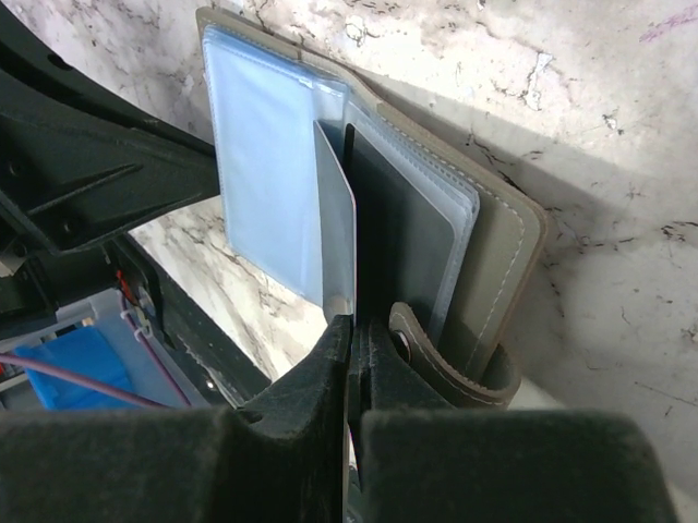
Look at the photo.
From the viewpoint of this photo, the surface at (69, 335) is 30.2 in away.
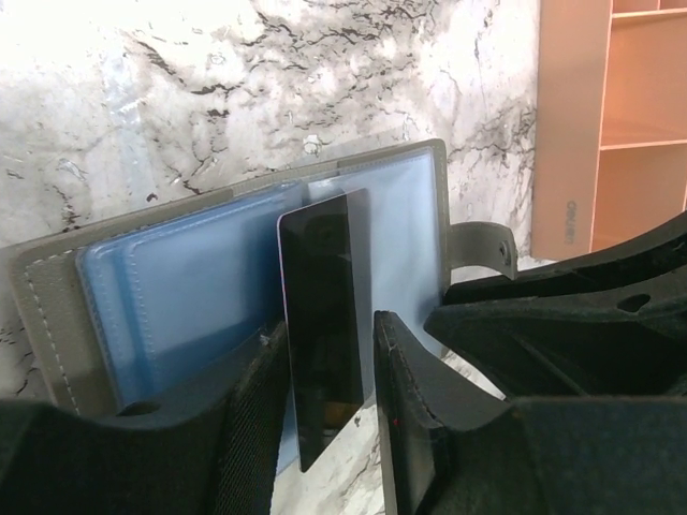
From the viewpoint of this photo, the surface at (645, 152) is 12.8 in away.
